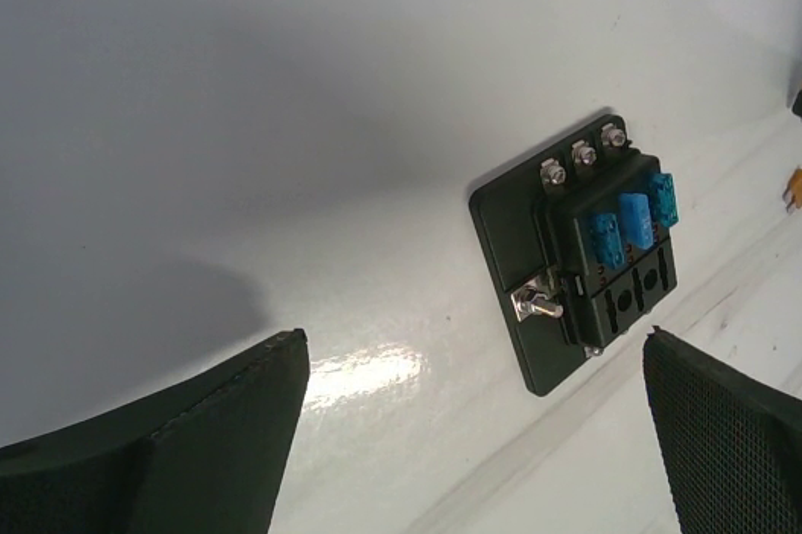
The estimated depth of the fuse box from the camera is 0.199 m.
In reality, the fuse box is 0.071 m wide.
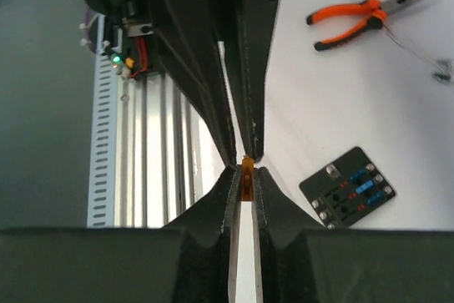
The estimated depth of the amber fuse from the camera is 0.138 m.
